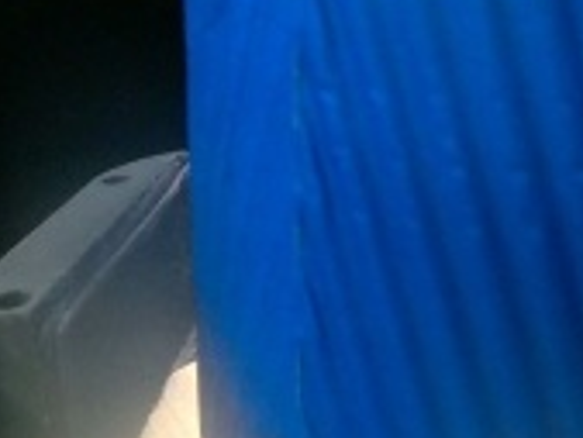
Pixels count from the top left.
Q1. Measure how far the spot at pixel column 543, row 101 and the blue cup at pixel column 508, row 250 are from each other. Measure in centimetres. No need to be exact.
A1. 1 cm.

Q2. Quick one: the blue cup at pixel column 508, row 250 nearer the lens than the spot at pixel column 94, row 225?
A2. Yes.

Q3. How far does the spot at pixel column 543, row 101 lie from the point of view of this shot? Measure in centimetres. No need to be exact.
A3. 5 cm.

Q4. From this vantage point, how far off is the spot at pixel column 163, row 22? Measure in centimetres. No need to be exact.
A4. 130 cm.

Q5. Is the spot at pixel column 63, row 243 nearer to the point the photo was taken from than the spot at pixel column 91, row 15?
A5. Yes.

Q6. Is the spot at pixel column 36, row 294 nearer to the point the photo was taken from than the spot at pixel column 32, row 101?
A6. Yes.

